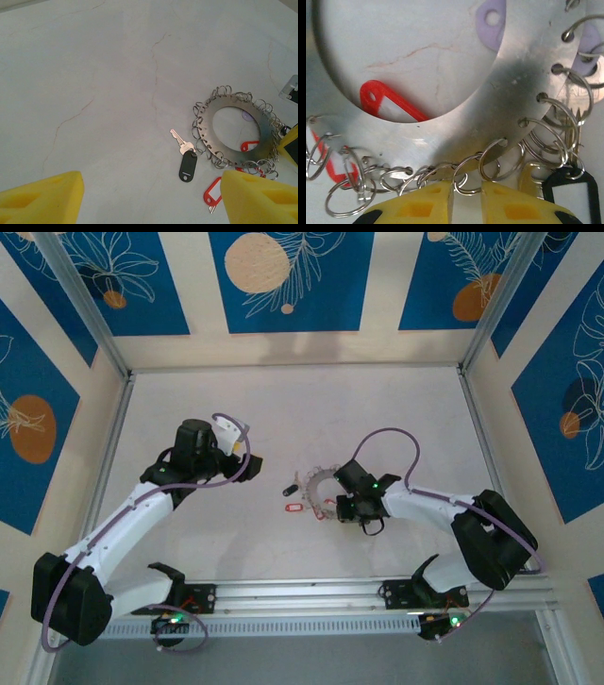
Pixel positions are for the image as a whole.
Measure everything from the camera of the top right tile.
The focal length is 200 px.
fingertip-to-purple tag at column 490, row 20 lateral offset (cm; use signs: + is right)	0.9
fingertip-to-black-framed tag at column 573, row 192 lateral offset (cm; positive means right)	4.7
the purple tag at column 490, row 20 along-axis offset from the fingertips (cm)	2.0
